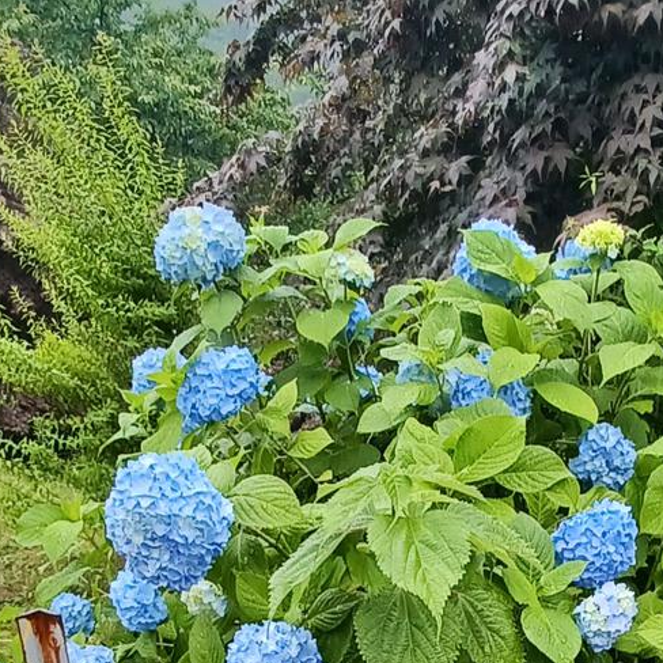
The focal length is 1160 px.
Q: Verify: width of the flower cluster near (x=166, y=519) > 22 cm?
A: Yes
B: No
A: B
